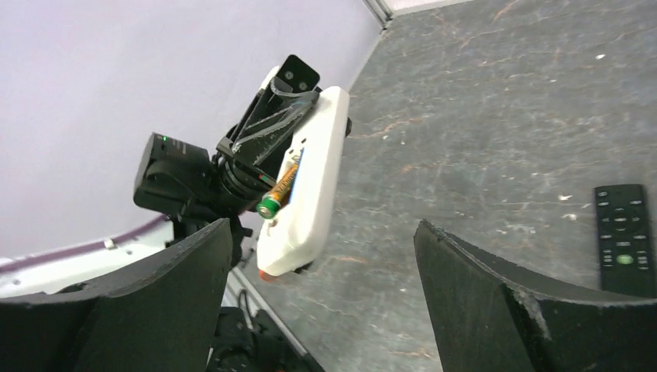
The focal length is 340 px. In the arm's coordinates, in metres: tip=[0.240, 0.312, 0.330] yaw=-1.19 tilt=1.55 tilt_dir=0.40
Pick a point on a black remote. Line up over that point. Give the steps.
Black remote: at (621, 203)
Going straight down, the gripper lands at: (523, 346)
Gap right in the image ≈ 0.134 m
Gap up in the image ≈ 0.112 m
Image right, in the arm's axes = (cos(yaw), sin(yaw)) = (cos(-1.19), sin(-1.19)) = (0.372, -0.928)
Image up, in the arm's axes = (-sin(yaw), cos(yaw)) = (0.928, 0.372)
Move = gap right × image right + gap up × image up = 0.134 × (0.372, -0.928) + 0.112 × (0.928, 0.372) = (0.154, -0.083) m
Goal = tip + move = (0.240, 0.312) + (0.154, -0.083) = (0.394, 0.229) m
Distance to move = √(0.154² + (-0.083)²) = 0.175 m
Lined up before the move (within 0.02 m)? 0.175 ≥ 0.02, so no
